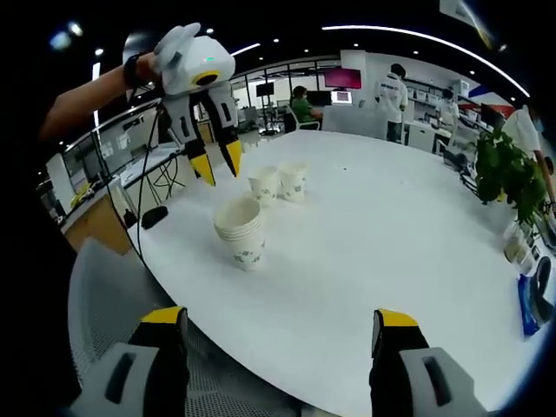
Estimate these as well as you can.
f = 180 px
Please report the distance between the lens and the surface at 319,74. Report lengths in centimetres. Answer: 393.3 cm.
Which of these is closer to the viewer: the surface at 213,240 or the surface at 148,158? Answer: It's the surface at 213,240.
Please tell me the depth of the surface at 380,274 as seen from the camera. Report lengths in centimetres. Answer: About 26.3 cm from the camera.
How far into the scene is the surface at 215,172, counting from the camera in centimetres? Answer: About 69.9 cm from the camera.
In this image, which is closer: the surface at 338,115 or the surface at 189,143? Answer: The surface at 189,143 is nearer.
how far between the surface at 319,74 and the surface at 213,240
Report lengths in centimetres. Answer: roughly 570.5 cm
